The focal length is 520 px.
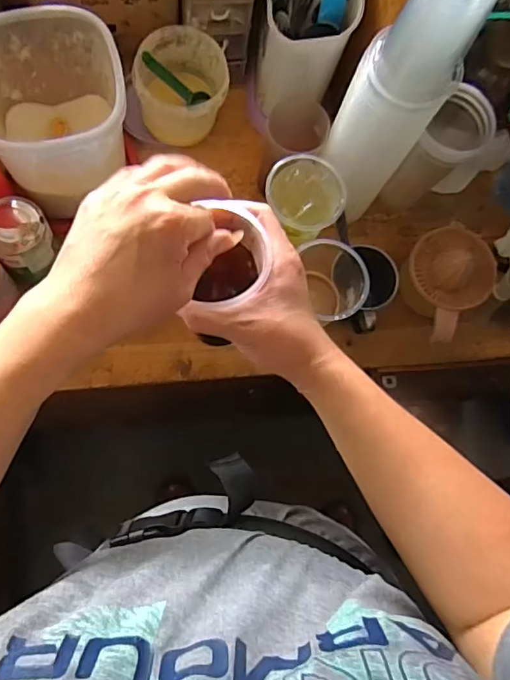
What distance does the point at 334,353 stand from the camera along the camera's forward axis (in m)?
0.395

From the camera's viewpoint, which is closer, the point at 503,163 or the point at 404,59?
the point at 404,59

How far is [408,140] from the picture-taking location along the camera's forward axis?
0.593 metres

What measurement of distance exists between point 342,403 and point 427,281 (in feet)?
1.198

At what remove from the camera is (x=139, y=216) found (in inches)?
11.94

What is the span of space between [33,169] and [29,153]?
0.85 inches

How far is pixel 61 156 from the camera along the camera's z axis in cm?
55.7

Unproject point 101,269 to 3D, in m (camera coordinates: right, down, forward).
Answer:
(-0.092, -0.042, 0.306)

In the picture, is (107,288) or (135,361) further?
(135,361)

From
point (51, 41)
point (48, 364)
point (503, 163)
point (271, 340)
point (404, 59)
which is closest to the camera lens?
point (48, 364)

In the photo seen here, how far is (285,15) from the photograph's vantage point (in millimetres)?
640

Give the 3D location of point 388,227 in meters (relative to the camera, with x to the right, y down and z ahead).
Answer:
(0.191, -0.162, 0.777)

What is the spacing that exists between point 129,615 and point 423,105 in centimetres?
52.1

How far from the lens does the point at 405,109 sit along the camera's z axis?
1.788 ft

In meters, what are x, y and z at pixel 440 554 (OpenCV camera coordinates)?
(0.126, 0.148, 0.361)

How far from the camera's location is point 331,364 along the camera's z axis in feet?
1.277

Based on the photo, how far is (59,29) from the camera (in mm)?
589

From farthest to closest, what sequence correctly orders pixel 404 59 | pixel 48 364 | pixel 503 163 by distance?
pixel 503 163 > pixel 404 59 > pixel 48 364

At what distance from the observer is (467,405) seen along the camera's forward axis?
1.433m

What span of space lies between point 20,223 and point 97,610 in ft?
1.638

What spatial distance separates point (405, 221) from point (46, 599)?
68.6cm

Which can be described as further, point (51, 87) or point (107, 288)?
point (51, 87)

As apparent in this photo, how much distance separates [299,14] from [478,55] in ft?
0.747
